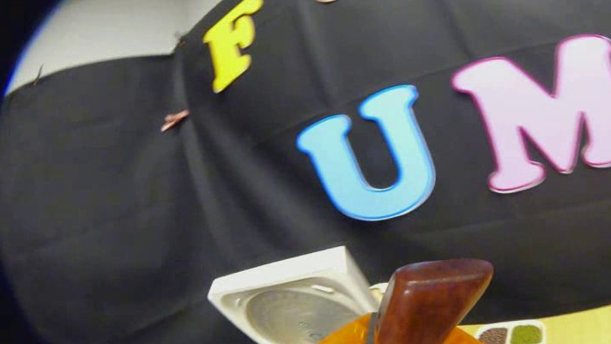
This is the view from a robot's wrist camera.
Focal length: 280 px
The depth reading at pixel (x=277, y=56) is 73.2 centimetres.
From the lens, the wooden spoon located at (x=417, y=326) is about 6.2 centimetres away.
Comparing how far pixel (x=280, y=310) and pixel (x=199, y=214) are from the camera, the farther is pixel (x=199, y=214).
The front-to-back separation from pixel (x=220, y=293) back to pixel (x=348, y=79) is 27.6 centimetres.
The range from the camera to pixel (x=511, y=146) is 42.8 centimetres.
